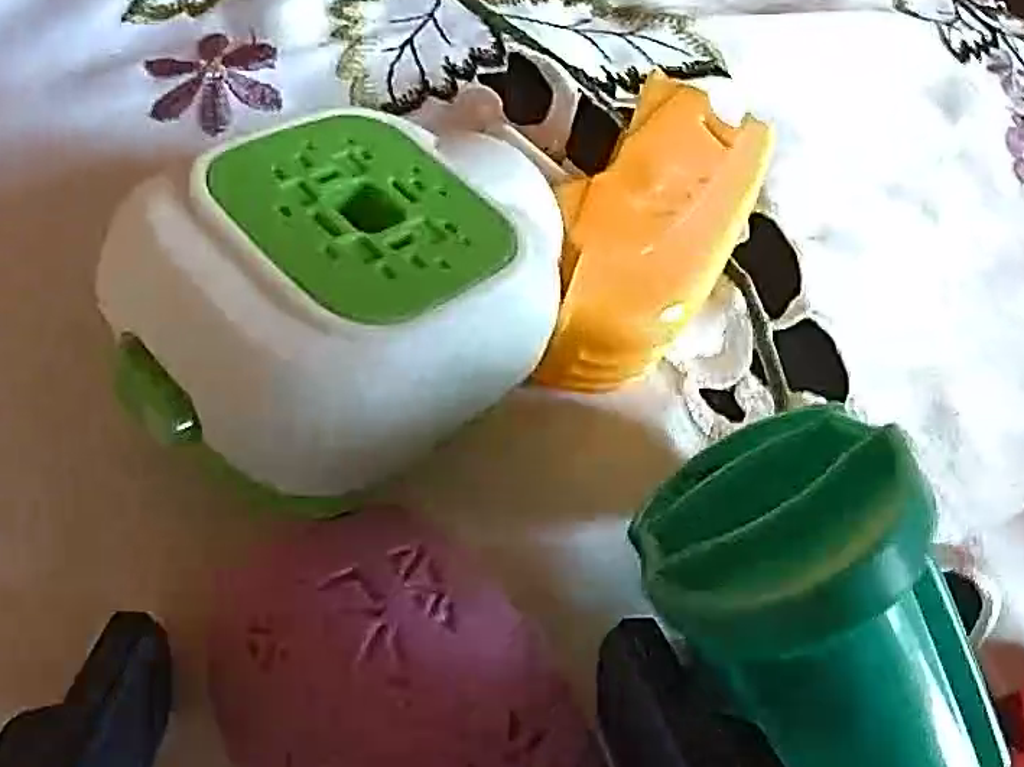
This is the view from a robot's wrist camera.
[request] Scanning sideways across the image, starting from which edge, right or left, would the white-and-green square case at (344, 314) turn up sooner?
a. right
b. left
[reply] b. left
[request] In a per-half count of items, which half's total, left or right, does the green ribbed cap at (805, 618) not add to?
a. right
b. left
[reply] b. left
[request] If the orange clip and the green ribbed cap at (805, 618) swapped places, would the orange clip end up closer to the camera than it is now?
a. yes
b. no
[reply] a. yes
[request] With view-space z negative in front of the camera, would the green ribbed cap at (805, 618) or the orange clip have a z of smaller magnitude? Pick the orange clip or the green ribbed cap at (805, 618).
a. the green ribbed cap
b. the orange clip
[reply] a. the green ribbed cap
